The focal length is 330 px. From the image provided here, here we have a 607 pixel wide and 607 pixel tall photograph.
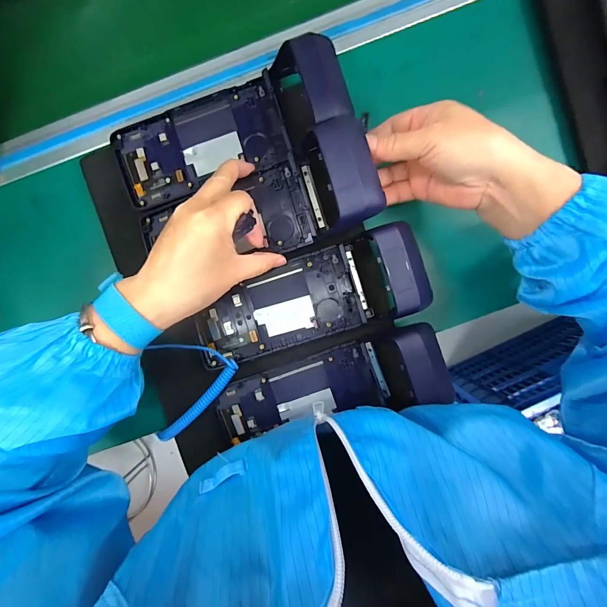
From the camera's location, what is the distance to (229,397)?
1.084ft

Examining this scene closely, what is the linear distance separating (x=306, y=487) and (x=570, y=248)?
234mm

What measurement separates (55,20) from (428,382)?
1.825 feet

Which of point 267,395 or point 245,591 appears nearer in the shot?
point 245,591

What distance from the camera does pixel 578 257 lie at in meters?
0.222

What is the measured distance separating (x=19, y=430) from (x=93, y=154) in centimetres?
26.9

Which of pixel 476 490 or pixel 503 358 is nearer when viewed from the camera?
pixel 476 490

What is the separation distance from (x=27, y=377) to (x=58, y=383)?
0.77 inches

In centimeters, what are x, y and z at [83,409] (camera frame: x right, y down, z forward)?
(-13.9, 6.7, 21.0)

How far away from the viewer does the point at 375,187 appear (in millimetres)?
249

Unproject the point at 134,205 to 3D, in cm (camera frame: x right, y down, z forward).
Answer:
(-16.6, -9.6, 32.4)

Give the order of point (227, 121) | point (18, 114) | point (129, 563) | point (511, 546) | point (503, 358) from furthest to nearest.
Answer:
point (503, 358) > point (18, 114) > point (227, 121) > point (129, 563) > point (511, 546)

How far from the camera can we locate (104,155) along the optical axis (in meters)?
0.328

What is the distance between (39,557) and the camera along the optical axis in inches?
7.56

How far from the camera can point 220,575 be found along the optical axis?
0.188m

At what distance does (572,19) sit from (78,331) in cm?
49.4

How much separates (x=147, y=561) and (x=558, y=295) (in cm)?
31.5

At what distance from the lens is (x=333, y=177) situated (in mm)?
247

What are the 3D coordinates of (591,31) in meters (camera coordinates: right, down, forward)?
(0.262, -0.247, 0.301)

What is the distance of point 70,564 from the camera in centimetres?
19.5

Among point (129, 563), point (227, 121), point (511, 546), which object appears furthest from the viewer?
point (227, 121)

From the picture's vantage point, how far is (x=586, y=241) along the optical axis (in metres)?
0.215

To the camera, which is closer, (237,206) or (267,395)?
(237,206)
